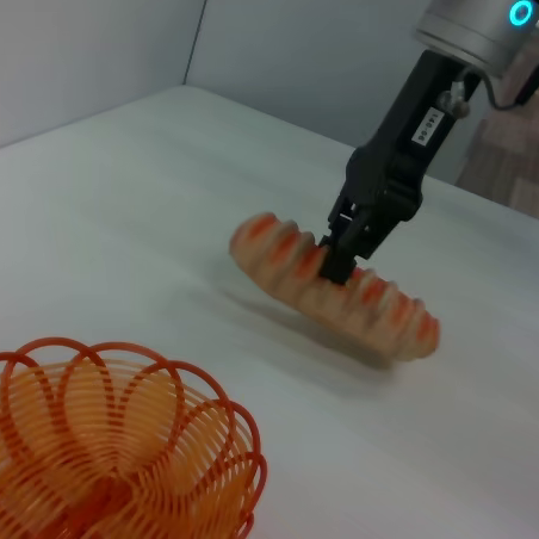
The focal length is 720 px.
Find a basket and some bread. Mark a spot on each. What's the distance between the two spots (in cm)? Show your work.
Basket: pixel (93, 446), depth ≈ 33.2 cm
Bread: pixel (366, 311), depth ≈ 43.7 cm
Difference in the image plane ≈ 16.1 cm
Depth difference = 43.7 − 33.2 = 10.5 cm
Total distance = √(difference in the image plane² + depth difference²) = √(16.1² + 10.5²) = 19.2 cm
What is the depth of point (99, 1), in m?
0.64
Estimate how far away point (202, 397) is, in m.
0.34
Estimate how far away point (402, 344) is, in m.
0.43
